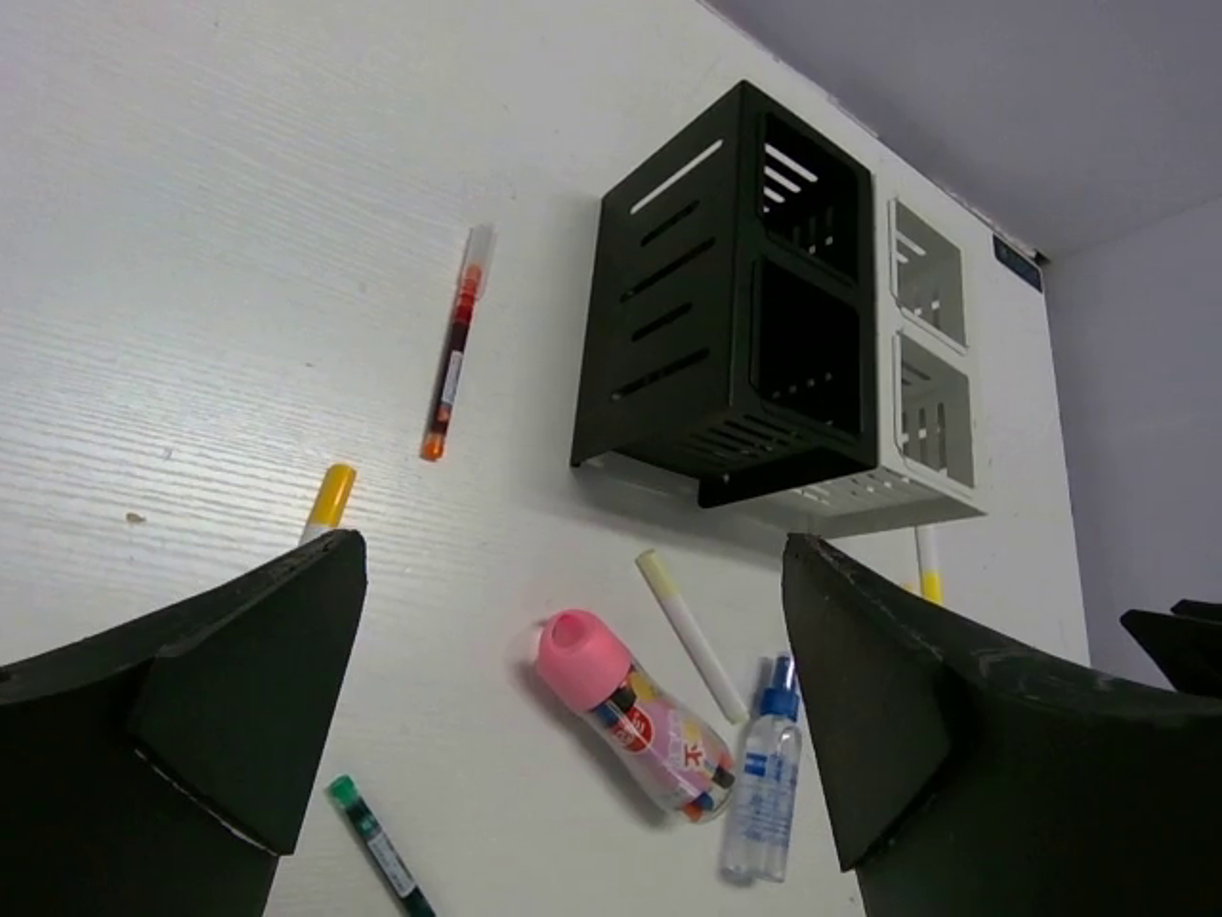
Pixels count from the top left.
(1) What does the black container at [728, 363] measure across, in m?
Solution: Approx. 0.162 metres
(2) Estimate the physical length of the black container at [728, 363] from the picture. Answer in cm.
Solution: Approx. 23.4 centimetres
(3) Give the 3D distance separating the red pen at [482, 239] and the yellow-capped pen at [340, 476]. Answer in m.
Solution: Approx. 0.165 metres
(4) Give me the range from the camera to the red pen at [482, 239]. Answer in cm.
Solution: Approx. 43.0 centimetres
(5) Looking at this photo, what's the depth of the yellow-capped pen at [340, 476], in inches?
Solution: Approx. 13.8 inches
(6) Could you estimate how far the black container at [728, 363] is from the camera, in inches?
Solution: Approx. 13.4 inches
